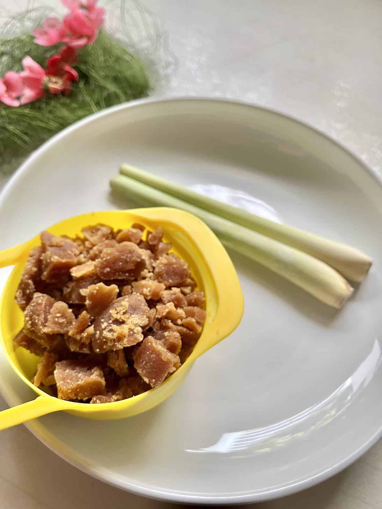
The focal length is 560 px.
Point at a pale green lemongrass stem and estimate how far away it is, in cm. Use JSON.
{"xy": [266, 227], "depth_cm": 26.8}
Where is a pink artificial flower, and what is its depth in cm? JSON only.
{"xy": [61, 71], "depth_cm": 30.6}
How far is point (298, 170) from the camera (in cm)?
28.2
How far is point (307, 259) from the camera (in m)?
0.257
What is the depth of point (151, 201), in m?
0.277
